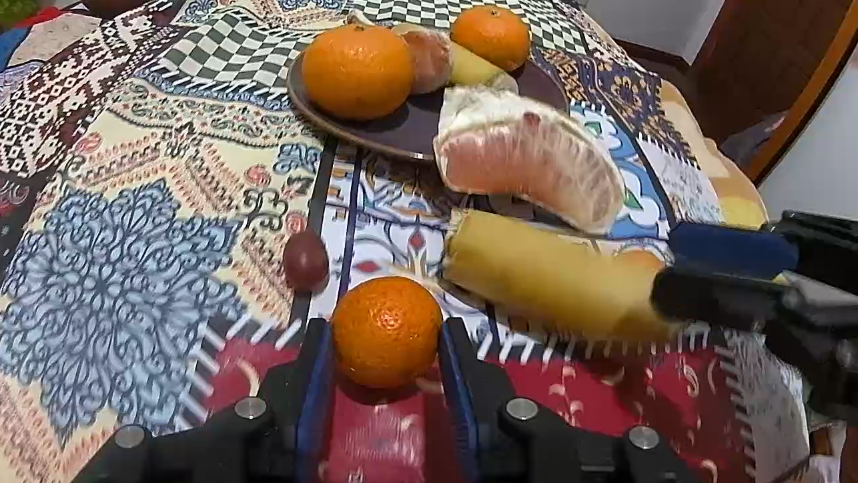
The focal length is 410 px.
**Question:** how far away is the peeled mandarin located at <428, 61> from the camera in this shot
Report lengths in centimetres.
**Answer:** 23.4

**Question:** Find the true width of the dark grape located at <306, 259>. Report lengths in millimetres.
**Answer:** 20

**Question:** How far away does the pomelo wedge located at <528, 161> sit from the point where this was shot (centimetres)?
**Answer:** 18.9

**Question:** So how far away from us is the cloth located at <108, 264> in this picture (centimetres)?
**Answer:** 15.0

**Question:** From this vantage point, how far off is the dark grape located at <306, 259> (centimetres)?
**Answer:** 16.4

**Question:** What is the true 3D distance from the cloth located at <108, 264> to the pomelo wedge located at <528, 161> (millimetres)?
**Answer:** 201

